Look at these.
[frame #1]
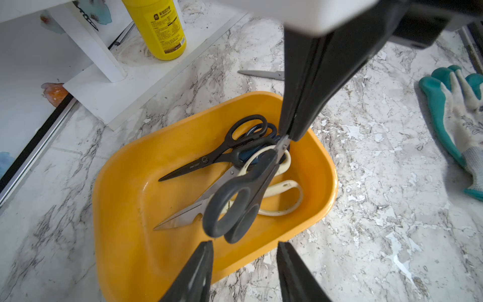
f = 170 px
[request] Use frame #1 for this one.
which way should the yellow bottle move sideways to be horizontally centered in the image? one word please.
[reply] Right.
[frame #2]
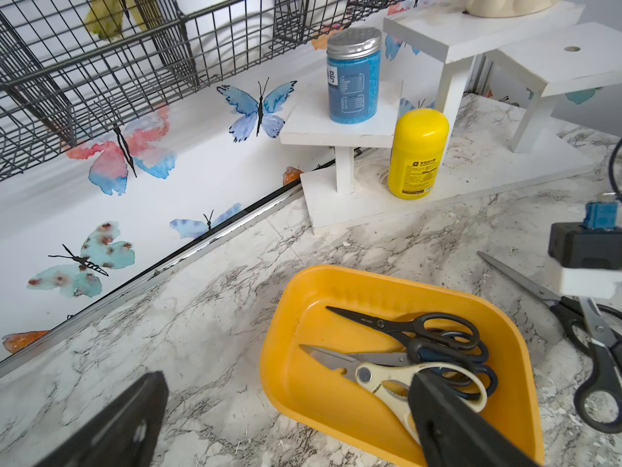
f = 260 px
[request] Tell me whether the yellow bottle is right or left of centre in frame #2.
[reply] Right.
